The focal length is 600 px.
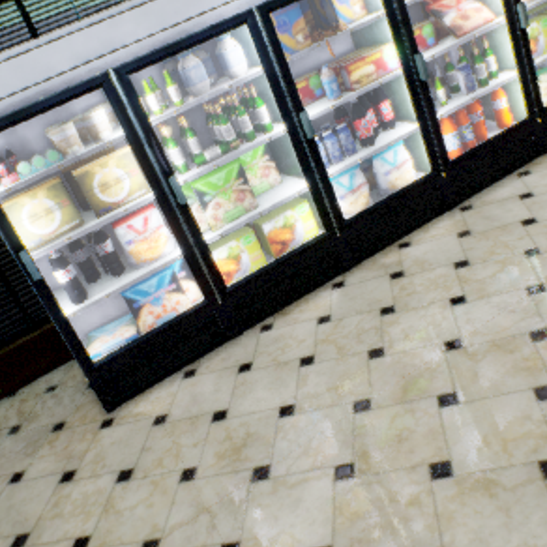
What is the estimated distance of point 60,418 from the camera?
425 centimetres

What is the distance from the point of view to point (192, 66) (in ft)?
12.7

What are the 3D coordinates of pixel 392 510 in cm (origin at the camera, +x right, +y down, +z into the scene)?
(49, 98, 256)

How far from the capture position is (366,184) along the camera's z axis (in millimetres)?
4676

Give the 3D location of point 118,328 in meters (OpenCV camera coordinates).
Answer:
(-1.14, 0.39, 4.37)

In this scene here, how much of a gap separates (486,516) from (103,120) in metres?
2.99

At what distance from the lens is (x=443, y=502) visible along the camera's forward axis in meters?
2.50

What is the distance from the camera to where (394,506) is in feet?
8.43

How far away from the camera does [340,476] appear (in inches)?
111

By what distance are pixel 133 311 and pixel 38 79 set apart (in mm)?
1604

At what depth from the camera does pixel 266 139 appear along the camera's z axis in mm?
4083

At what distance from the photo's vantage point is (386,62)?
4.39 meters

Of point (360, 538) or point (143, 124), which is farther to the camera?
point (143, 124)

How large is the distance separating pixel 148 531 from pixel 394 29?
3.58m

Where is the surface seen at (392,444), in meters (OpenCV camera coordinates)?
(0.55, 0.80, 2.88)

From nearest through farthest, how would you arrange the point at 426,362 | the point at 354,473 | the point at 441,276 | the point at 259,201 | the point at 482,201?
the point at 354,473, the point at 426,362, the point at 441,276, the point at 259,201, the point at 482,201

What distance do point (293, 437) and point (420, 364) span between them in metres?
0.80

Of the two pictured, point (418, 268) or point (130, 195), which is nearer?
point (130, 195)

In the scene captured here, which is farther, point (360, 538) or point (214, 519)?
point (214, 519)

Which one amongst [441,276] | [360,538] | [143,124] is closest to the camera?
[360,538]

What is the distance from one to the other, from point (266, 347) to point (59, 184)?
1722 millimetres

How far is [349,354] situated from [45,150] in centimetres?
229

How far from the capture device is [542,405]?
9.03 ft
